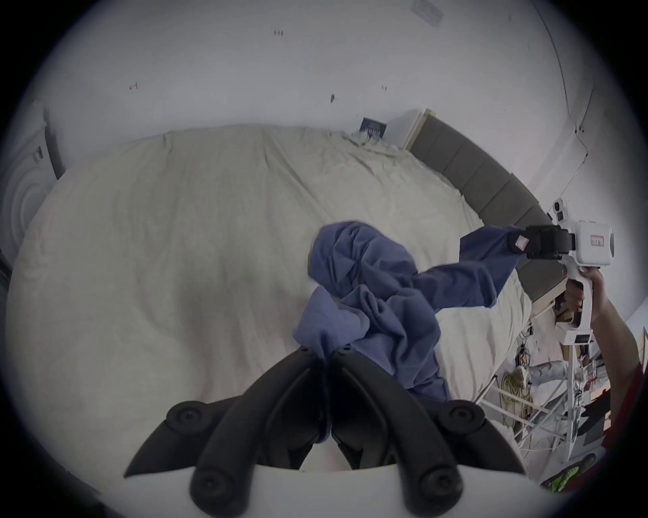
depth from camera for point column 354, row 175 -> roughly 577 millimetres
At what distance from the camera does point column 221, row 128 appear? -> roughly 604 millimetres
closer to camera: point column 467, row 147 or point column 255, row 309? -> point column 255, row 309
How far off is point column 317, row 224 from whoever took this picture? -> roughly 390 millimetres
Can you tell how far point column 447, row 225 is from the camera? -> roughly 576 millimetres
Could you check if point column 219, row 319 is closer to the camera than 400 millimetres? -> yes
